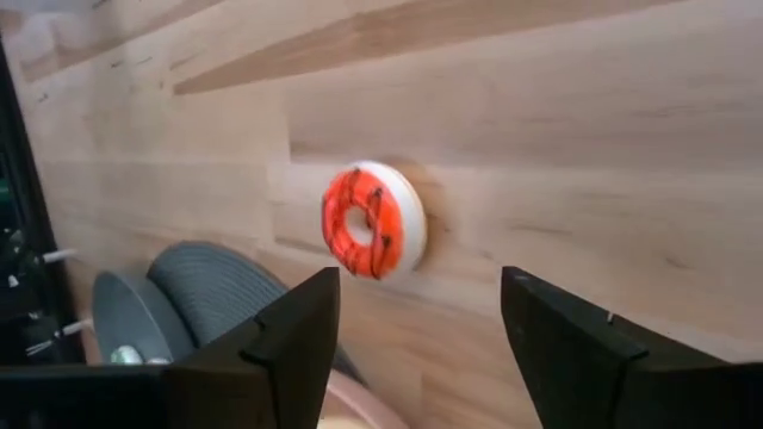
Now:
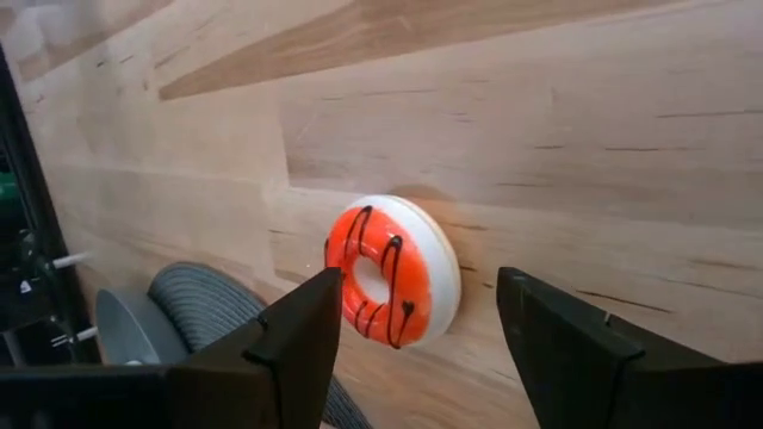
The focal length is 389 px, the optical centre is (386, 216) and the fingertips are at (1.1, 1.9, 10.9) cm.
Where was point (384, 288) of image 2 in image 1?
[368, 233]
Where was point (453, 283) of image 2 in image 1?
[422, 225]
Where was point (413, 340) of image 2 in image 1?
[390, 269]
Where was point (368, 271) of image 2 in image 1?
[356, 217]
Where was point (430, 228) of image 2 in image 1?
[405, 183]
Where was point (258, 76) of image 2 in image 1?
[267, 75]
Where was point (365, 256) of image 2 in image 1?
[354, 205]
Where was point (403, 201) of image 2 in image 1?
[385, 165]
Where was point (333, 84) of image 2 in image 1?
[331, 80]
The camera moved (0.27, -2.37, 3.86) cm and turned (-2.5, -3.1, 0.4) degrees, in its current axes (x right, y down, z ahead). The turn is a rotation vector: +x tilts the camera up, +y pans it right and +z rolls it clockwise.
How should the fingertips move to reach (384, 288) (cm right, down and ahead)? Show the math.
Match in image 1: (368, 233)
Lens distortion: small
Without the rotation = (368, 233) rotated by (2.5, 3.1, -0.4) degrees = (389, 216)
Parallax in y = 216 - 288 = -72 px
Pixels from centre = 216 - 216 = 0 px
Depth = (focal length · move down - pixels from centre · move ahead) / parallax = (389 · (-2.37) - 0 · 3.86) / (-72) = (-921.93 - 0) / (-72) = -921.93 / (-72) = 12.8 cm
Right of the camera = (x - centre x) · depth / focal length = (384 - 386) · 12.8 / 389 = -0.1 cm
Down from the camera = (y - centre y) · depth / focal length = (288 - 216) · 12.8 / 389 = 2.4 cm
From the fingertips = (right, down, depth) - fingertips = (-0.1, 2.4, 12.8) - (1.1, 1.9, 10.9) = (-1.2, 0.5, 1.9) cm
Between the fingers? no
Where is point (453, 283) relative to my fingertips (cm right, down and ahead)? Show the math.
Match in image 1: (422, 225)
Lens distortion: small
Without the rotation = (422, 225) rotated by (2.5, 3.1, -0.4) degrees = (443, 208)
Parallax in y = 208 - 283 = -75 px
Pixels from centre = 208 - 216 = -8 px
Depth = (focal length · move down - pixels from centre · move ahead) / parallax = (389 · (-2.37) - (-8) · 3.86) / (-75) = (-921.93 - (-30.88)) / (-75) = -891.05 / (-75) = 11.9 cm
Right of the camera = (x - centre x) · depth / focal length = (453 - 386) · 11.9 / 389 = 2.0 cm
Down from the camera = (y - centre y) · depth / focal length = (283 - 216) · 11.9 / 389 = 2.0 cm
From the fingertips = (right, down, depth) - fingertips = (2.0, 2.0, 11.9) - (1.1, 1.9, 10.9) = (0.9, 0.1, 1.0) cm
Between the fingers? maybe
